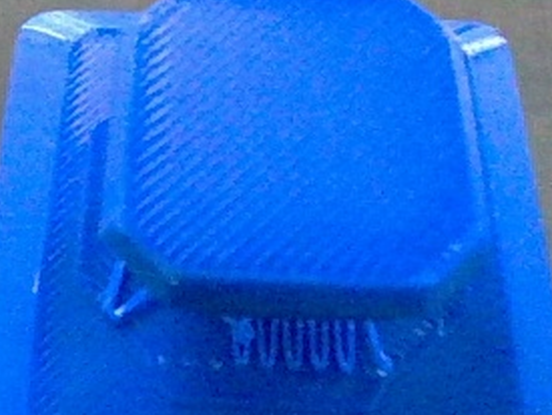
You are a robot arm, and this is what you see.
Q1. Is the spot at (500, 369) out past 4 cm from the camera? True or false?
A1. True

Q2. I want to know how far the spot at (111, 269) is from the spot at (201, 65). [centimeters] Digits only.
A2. 1.9

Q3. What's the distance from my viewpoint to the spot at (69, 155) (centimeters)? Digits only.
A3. 7.1

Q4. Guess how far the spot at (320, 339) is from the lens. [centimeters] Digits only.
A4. 6.7

